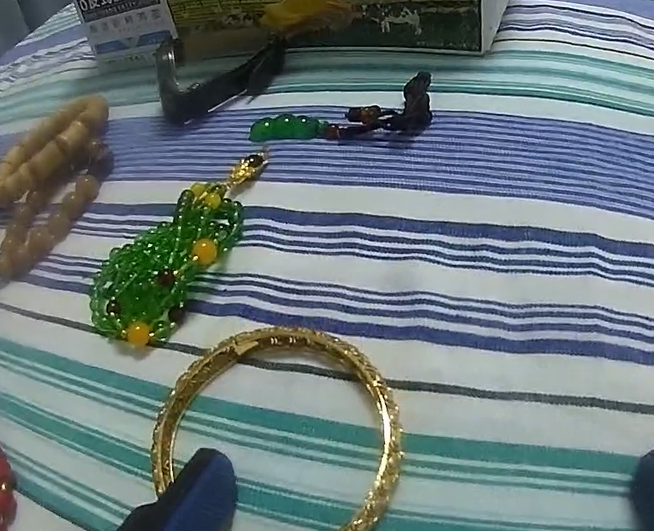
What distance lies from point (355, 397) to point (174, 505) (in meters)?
0.05

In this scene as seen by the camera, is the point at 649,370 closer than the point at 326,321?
Yes

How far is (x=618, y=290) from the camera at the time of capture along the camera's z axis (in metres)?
0.12

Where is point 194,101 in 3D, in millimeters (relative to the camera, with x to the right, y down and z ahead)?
(-66, -78, 222)

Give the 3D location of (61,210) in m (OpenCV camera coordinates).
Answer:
(-0.120, -0.026, 0.195)

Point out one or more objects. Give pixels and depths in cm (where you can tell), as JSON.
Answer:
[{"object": "gold bangle", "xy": [392, 426]}, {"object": "dark cord", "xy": [415, 105]}, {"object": "striped bedspread", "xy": [603, 273], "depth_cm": 12.9}, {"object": "yellow tassel", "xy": [218, 81], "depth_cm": 22.6}]

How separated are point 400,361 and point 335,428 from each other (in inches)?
0.98

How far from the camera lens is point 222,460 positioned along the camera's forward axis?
10.9 cm

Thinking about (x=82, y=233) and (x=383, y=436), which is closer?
(x=383, y=436)

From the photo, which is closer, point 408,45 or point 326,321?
point 326,321

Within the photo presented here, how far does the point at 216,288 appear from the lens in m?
0.16

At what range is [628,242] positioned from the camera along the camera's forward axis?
13.5cm

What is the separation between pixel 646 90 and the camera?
0.19m

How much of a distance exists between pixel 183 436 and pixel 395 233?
0.09m

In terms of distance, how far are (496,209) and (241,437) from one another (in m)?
0.11

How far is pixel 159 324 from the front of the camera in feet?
0.48

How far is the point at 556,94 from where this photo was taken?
19.2 centimetres

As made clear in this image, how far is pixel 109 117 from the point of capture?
0.860ft
